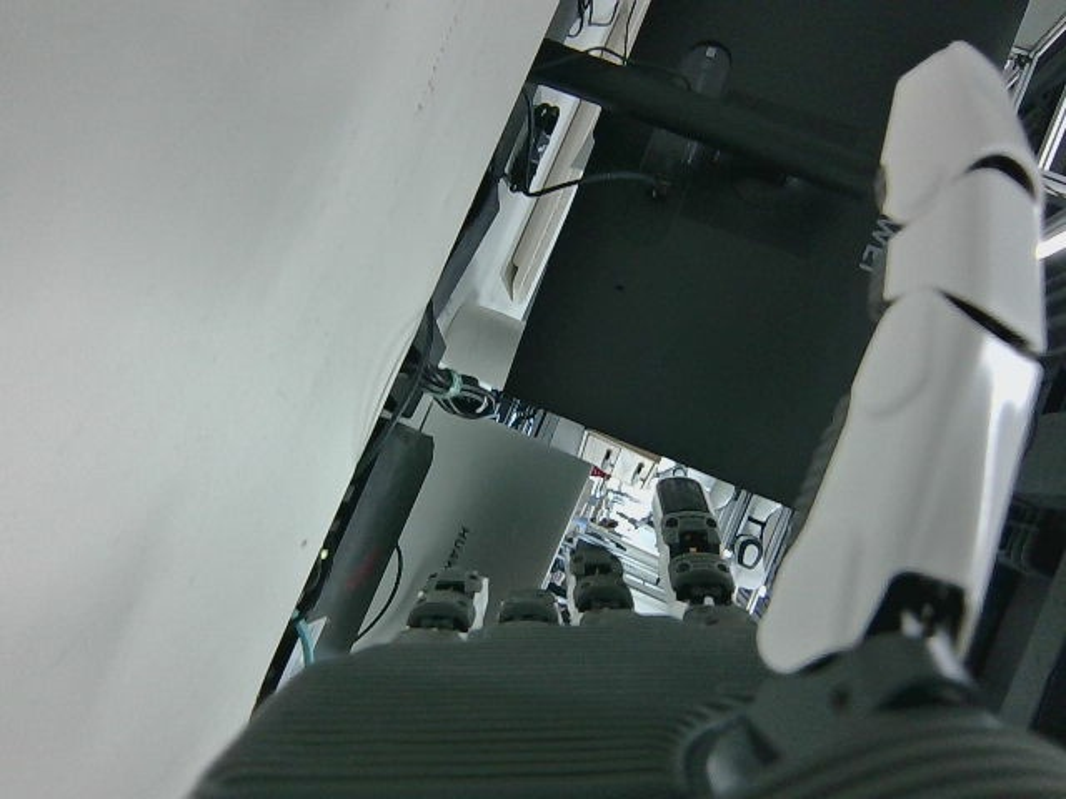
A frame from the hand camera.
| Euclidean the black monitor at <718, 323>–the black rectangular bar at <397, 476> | 318mm. |
